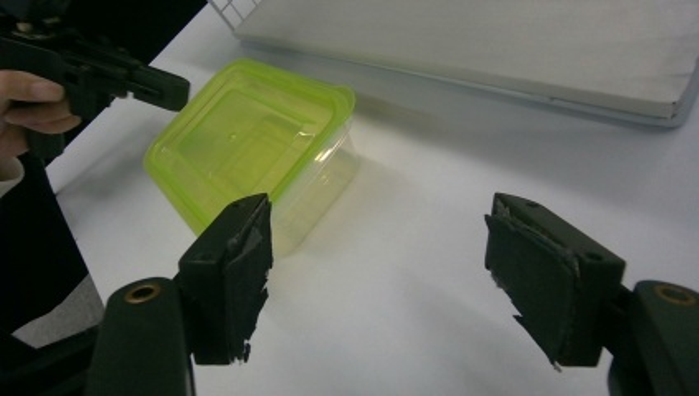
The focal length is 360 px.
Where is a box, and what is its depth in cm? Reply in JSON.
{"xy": [277, 111], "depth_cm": 24.1}
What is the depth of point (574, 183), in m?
0.17
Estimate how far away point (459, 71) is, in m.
0.22
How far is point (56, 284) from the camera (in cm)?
117.0
